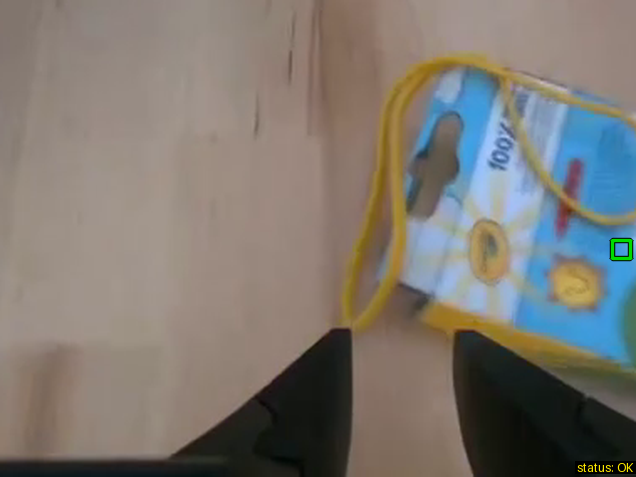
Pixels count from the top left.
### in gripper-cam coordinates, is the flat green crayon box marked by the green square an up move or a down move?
up

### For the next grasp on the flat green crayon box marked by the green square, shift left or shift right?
right

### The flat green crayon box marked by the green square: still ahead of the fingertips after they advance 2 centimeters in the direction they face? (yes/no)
yes

